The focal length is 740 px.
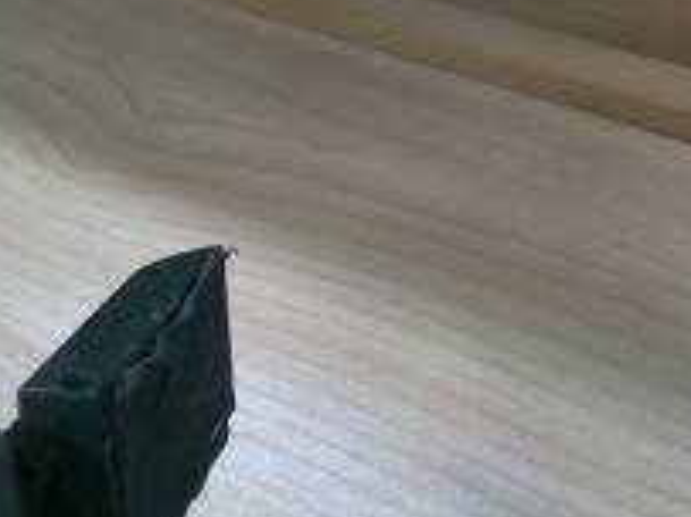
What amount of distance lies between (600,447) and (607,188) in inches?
2.88

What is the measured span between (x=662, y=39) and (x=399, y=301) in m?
0.13

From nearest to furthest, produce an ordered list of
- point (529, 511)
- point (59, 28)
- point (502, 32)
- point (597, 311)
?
point (529, 511) < point (597, 311) < point (502, 32) < point (59, 28)

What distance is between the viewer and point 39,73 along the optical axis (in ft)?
0.79

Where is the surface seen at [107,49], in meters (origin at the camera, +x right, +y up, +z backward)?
(-0.076, 0.068, -0.246)

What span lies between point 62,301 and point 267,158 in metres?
0.06

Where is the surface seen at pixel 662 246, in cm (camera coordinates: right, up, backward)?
(7.7, 0.3, -17.4)

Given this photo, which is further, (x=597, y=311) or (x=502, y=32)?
(x=502, y=32)

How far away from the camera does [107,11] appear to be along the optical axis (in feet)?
0.86

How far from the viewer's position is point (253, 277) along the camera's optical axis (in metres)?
0.18

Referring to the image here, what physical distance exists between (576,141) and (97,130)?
13.6 centimetres

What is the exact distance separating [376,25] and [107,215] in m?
0.10

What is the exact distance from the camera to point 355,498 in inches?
5.58

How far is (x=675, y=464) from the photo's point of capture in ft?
0.46

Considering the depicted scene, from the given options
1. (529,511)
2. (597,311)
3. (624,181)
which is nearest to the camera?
(529,511)

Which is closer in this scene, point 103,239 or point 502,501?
point 502,501

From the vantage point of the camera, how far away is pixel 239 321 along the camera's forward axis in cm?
17.1

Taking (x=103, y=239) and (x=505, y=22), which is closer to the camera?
(x=103, y=239)

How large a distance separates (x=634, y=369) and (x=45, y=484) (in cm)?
12.2

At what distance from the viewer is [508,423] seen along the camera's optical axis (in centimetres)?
14.8

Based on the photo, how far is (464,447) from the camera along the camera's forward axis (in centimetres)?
14.6

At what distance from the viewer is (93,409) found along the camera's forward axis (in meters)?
0.07

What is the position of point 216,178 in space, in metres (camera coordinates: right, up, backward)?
(-0.034, 0.022, -0.202)
